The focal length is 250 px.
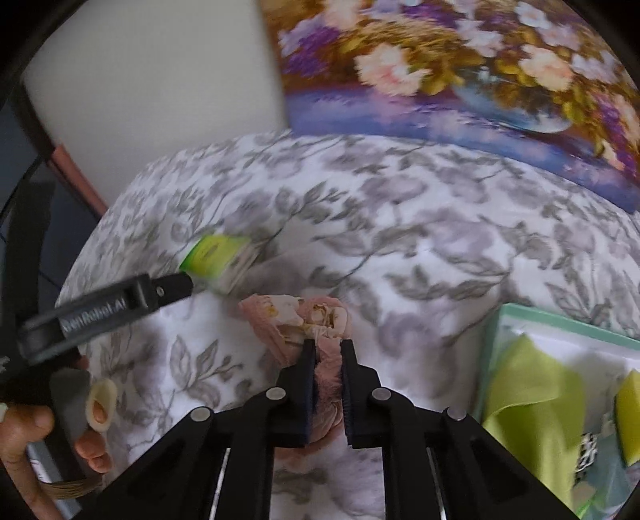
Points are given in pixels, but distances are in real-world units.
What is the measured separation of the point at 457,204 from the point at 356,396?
0.663 ft

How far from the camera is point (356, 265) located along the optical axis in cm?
19.0

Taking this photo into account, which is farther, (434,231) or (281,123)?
(281,123)

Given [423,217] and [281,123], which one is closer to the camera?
[423,217]

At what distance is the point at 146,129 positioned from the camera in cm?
43.7

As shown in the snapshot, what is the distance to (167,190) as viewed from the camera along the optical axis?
35.1 cm

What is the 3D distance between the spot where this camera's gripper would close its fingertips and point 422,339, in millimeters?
68

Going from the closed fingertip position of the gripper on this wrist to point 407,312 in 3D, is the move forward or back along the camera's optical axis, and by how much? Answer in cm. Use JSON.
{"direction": "forward", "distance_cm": 3.4}

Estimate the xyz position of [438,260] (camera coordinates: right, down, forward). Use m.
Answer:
(0.088, -0.017, 0.176)

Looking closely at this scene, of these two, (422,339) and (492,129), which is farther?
(492,129)

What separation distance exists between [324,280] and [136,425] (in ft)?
0.76

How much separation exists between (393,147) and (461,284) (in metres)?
0.20

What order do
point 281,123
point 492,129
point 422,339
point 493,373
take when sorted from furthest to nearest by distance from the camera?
point 281,123, point 492,129, point 422,339, point 493,373

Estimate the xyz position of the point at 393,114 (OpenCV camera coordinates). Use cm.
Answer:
(8.7, -21.4, 25.3)

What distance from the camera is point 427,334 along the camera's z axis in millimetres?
153

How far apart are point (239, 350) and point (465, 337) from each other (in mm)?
165

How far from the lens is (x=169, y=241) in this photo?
26.9 centimetres

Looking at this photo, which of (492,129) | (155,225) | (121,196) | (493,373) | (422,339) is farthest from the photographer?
(121,196)

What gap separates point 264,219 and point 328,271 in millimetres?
98

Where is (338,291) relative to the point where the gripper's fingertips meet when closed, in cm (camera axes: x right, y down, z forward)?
(0.9, -3.0, 5.4)

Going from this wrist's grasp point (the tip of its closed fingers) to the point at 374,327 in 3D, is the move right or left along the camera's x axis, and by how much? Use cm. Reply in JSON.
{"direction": "right", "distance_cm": 3.3}

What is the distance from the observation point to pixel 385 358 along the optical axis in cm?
15.2

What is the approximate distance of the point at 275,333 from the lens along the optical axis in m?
0.13

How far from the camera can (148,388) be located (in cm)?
17.2

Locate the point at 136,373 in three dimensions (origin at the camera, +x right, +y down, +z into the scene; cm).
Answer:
(-19.1, 9.3, 18.3)

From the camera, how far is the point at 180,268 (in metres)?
0.20

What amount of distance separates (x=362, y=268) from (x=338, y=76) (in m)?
0.26
